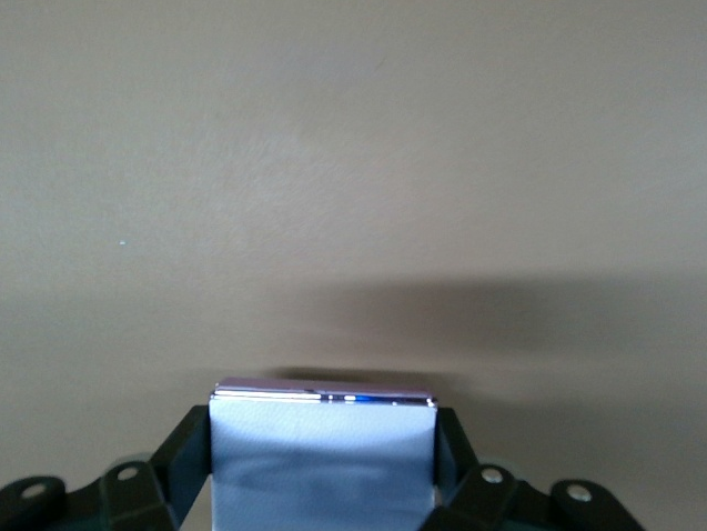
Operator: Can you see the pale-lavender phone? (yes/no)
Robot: Yes
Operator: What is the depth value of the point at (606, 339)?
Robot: Approximately 17.6 centimeters
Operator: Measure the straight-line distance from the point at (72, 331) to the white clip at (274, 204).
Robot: There isn't a white clip in this view.
